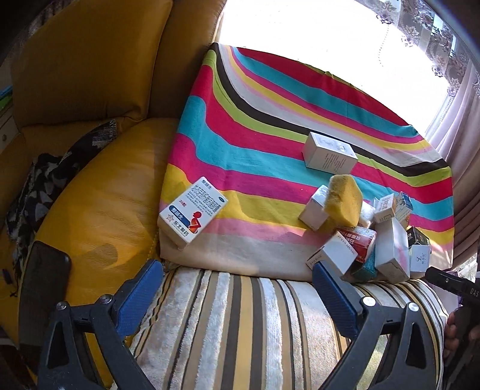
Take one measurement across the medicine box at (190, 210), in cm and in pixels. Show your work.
True size ≈ 4.0 cm
Edge pixels: (178, 197), (205, 226)
Apparent size = √((205 − 178)² + (226 − 197)²) = 40 px
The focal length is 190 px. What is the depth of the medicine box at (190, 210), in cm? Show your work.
Distance = focal length × true size / apparent size = 190 × 4.0 / 40 = 19.0 cm
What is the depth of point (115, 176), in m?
0.208
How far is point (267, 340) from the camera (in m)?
0.110
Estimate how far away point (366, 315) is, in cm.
5.3
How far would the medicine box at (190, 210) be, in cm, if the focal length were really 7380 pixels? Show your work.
Distance = focal length × true size / apparent size = 7380 × 4.0 / 40 = 738.0 cm
